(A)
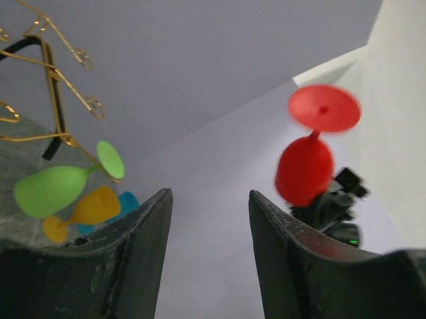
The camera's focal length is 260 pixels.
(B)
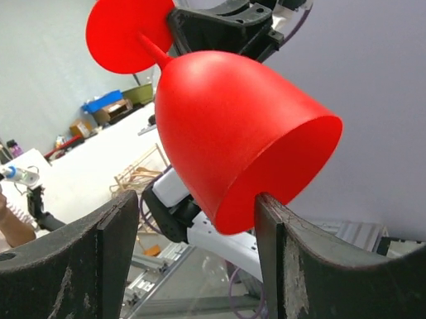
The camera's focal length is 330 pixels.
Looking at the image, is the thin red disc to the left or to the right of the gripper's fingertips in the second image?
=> left
